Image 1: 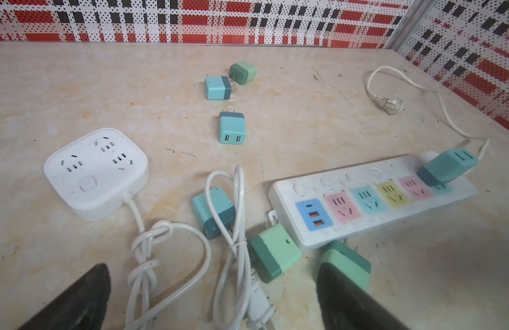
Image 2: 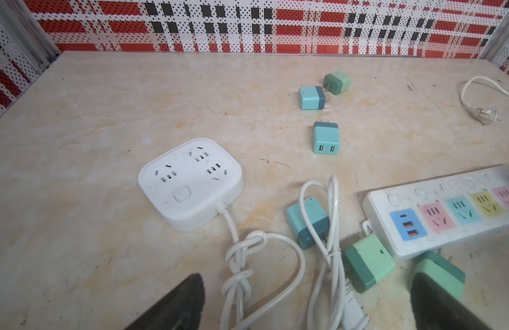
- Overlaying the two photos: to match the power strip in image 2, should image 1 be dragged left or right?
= right
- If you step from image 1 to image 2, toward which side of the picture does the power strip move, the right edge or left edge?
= right edge
